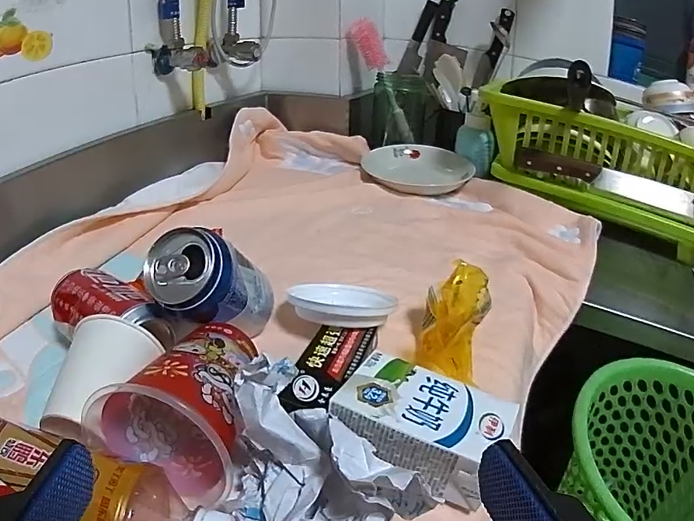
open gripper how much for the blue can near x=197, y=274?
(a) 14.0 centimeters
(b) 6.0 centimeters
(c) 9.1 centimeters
b
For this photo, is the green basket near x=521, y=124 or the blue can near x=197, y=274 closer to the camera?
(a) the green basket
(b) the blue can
b
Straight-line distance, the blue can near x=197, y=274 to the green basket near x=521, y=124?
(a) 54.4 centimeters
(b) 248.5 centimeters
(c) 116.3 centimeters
a
